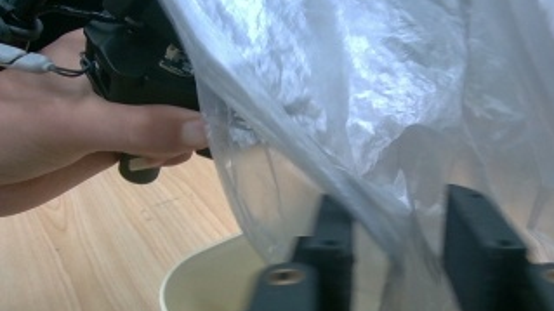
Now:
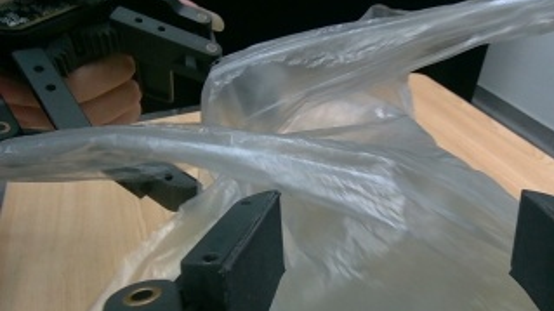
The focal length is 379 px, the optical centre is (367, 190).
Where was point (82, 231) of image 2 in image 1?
out of view
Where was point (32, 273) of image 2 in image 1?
out of view
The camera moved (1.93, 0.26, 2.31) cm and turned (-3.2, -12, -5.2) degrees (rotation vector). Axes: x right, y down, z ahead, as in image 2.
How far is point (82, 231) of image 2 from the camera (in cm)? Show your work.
Same point in image 1: out of view, so can't triangulate
Depth ≈ 35.3 cm
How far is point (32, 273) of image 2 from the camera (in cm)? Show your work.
Same point in image 1: out of view, so can't triangulate
Depth ≈ 31.5 cm
